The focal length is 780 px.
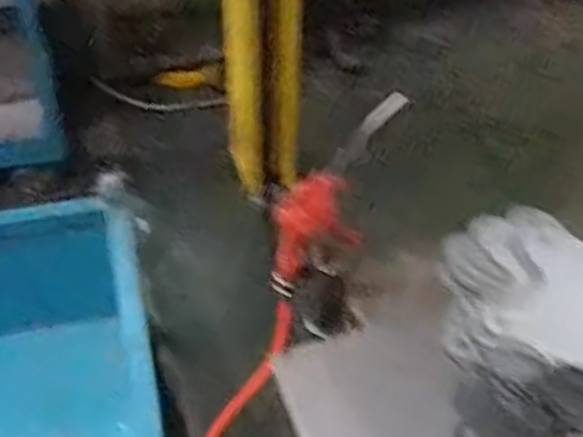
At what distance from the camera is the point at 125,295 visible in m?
1.446

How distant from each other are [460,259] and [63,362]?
1138 mm

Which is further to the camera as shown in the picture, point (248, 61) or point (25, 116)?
point (25, 116)

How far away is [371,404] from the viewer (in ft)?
2.200

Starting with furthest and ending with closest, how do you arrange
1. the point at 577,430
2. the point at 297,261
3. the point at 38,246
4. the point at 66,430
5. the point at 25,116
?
the point at 25,116 → the point at 38,246 → the point at 66,430 → the point at 297,261 → the point at 577,430

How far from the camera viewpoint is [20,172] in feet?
7.626

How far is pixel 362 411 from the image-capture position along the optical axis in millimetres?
664

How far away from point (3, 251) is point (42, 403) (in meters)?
0.340

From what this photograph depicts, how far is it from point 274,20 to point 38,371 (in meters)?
1.164

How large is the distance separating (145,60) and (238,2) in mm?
1940

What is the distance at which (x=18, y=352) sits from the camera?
1.636 metres

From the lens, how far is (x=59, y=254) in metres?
1.656

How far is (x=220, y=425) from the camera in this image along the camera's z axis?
3.331 feet

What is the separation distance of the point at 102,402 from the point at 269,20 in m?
1.044

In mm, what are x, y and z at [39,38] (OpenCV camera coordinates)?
(-821, -588, 2534)

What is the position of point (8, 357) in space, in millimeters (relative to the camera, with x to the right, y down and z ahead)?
(-595, 291, 1635)

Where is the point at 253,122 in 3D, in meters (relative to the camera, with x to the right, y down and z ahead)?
(-0.036, -0.092, 0.745)

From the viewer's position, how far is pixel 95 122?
2.520 m

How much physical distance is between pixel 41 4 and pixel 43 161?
518 millimetres

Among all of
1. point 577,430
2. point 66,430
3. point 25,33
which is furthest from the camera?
point 25,33

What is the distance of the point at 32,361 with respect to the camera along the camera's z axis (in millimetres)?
1612

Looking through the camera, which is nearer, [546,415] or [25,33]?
[546,415]

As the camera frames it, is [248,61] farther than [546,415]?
Yes
